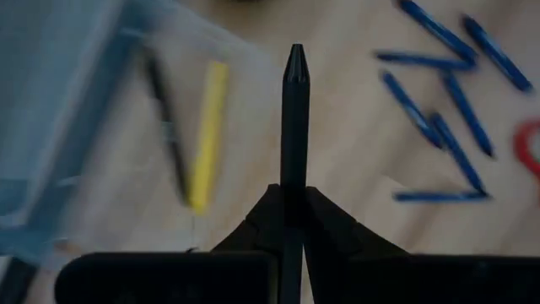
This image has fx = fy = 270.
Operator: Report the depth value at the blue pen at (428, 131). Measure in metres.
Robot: About 0.243 metres.
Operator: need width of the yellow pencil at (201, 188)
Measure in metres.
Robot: About 0.019 metres.
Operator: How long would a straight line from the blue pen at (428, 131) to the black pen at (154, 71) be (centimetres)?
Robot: About 24.8 centimetres.
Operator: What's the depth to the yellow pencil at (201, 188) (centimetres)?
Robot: About 24.6 centimetres.
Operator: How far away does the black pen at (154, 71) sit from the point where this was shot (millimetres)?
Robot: About 238 millimetres.
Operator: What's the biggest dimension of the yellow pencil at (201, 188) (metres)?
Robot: About 0.138 metres.
